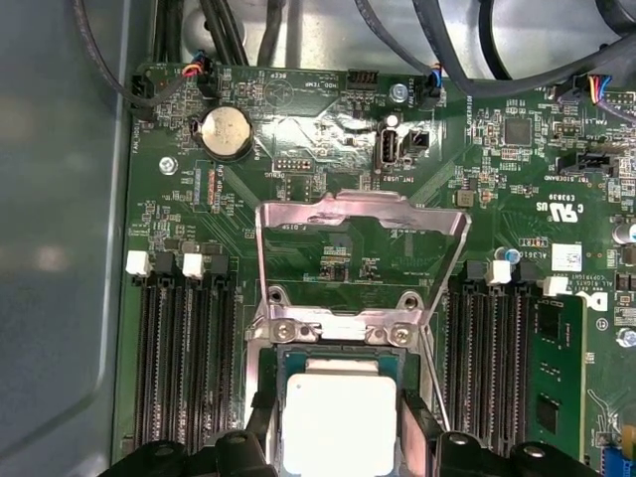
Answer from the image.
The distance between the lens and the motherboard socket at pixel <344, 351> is 156 mm.
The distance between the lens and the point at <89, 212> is 138 mm.
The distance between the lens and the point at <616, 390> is 163 mm.
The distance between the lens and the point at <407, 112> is 166 mm.
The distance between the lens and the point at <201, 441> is 156 mm.
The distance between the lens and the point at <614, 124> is 168 mm.
